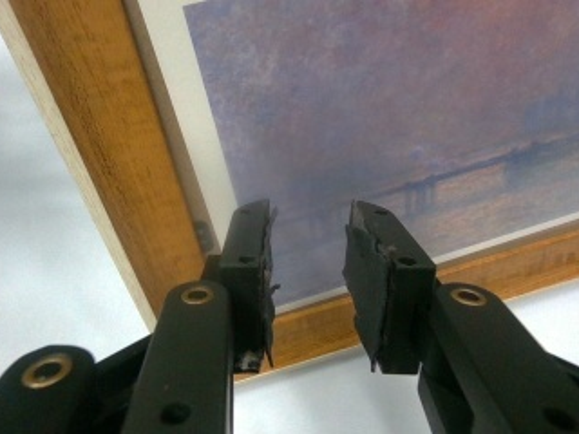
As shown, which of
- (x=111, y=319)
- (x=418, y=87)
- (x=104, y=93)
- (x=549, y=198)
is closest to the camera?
(x=104, y=93)

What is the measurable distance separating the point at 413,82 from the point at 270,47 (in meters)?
0.043

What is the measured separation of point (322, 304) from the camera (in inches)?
6.65

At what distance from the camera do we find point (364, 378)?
0.624 feet

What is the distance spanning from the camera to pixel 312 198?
0.418 feet

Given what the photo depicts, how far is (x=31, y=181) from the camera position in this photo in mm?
252

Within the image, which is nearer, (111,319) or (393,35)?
(393,35)

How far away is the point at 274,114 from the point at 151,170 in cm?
3.3

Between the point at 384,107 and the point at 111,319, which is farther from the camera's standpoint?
the point at 111,319

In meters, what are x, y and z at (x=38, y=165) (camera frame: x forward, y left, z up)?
(0.259, 0.171, 0.035)

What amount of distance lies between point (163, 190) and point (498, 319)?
7.5cm

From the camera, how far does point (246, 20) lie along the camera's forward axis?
85mm

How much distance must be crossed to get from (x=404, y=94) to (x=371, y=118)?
0.035 feet

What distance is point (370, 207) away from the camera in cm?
11.3

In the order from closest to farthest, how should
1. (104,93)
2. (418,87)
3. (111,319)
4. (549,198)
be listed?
1. (104,93)
2. (418,87)
3. (549,198)
4. (111,319)

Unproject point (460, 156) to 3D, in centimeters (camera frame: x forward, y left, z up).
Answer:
(14.1, -6.0, 2.1)

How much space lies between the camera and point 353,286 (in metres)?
0.108

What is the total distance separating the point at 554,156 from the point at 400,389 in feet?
0.398

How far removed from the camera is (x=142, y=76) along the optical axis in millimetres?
82

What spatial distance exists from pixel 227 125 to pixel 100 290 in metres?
0.161

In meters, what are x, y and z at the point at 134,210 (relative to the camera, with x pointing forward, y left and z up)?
(0.093, 0.037, 0.002)

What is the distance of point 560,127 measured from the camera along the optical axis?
147 millimetres

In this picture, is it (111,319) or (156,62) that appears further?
(111,319)
